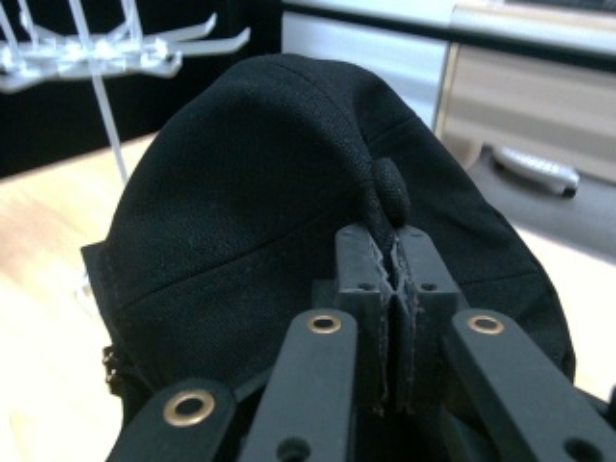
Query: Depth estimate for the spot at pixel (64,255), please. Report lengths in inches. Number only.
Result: 17.3
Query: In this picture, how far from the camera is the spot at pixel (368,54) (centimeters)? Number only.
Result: 146.4
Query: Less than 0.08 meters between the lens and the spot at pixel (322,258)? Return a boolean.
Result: false
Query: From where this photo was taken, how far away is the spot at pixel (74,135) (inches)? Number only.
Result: 45.9
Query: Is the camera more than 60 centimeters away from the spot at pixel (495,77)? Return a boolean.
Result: true
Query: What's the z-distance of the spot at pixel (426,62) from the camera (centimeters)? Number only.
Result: 137.0
